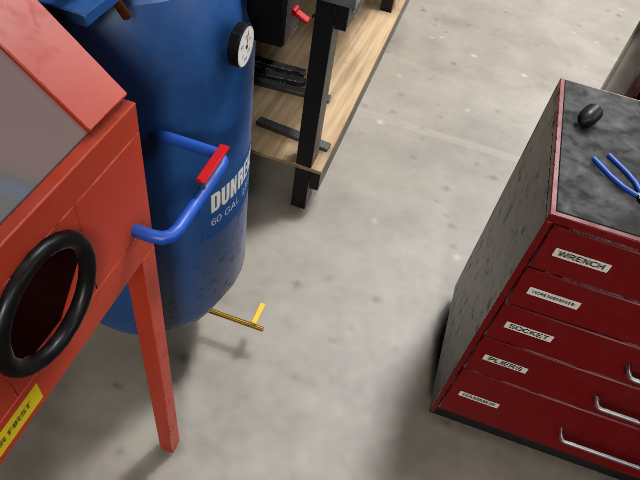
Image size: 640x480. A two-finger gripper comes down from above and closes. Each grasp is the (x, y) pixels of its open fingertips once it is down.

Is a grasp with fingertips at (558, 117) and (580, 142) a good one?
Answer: No

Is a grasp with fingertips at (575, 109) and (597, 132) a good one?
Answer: Yes

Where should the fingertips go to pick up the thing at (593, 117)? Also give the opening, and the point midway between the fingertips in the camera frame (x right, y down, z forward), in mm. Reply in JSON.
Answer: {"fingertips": [[576, 113], [596, 129]], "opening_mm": 62, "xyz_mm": [588, -262, 1302]}

